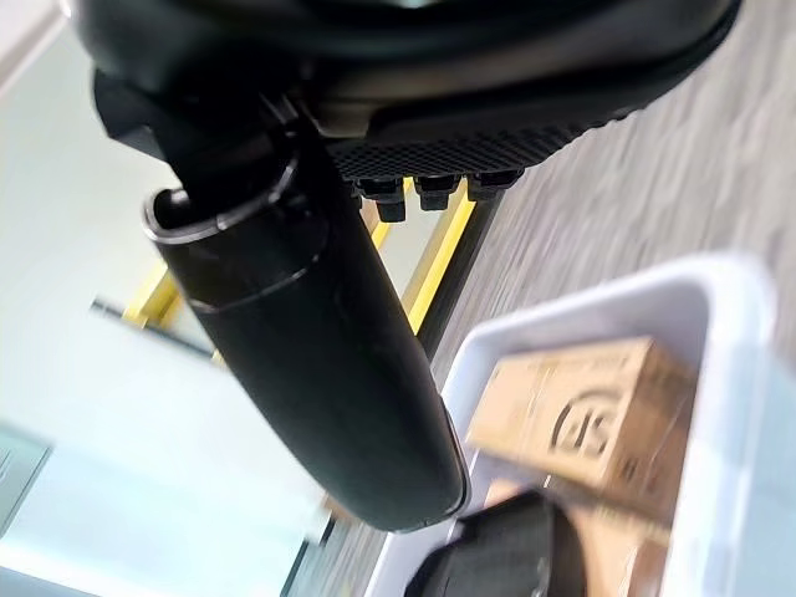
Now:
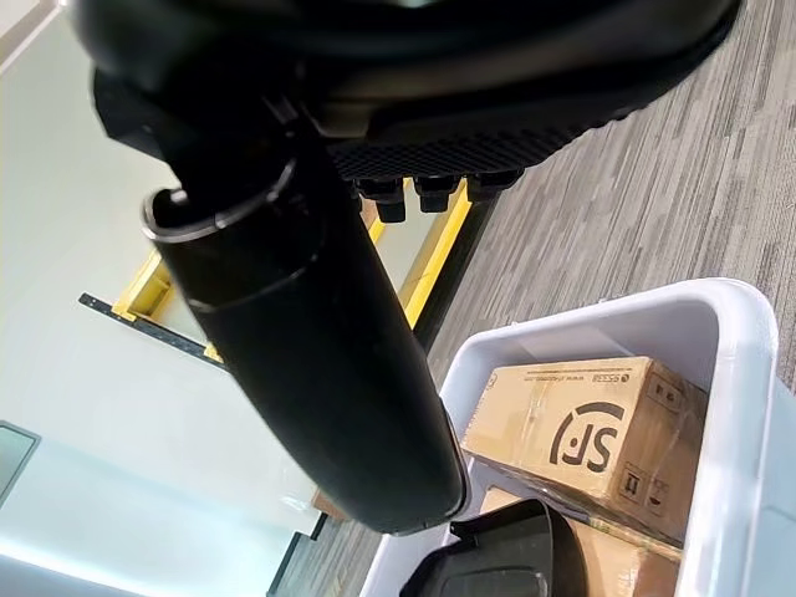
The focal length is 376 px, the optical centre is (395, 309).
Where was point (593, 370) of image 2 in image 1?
[592, 357]
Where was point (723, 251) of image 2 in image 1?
[728, 238]
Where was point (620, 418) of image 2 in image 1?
[618, 404]
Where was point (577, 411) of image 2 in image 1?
[577, 398]
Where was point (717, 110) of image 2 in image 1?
[724, 95]
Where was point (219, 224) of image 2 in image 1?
on the gripper
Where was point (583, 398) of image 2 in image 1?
[583, 386]
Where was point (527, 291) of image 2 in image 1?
[533, 287]
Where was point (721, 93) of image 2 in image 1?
[724, 81]
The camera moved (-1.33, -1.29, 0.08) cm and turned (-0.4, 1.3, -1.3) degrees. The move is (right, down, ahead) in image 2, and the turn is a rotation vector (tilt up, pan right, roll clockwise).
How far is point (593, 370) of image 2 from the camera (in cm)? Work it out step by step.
In image 1: (592, 357)
Lens distortion: small
Corrected for the turn = (592, 357) rotated by (0.4, -1.3, 1.3) degrees = (580, 358)
Parallax in x = 580 - 593 = -13 px
Pixels from centre = 580 - 395 = 185 px
Depth = (focal length * move right - pixels from centre * move ahead) / parallax = (376 * (-1.33) - 185 * 0.08) / (-13) = (-500.08 - 14.8) / (-13) = -514.88 / (-13) = 39.6 cm
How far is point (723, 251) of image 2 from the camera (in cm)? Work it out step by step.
In image 1: (728, 238)
Lens distortion: small
Corrected for the turn = (728, 238) rotated by (0.4, -1.3, 1.3) degrees = (715, 244)
Parallax in x = 715 - 723 = -8 px, too small to triangulate
Estimated depth ≈ 78.8 cm
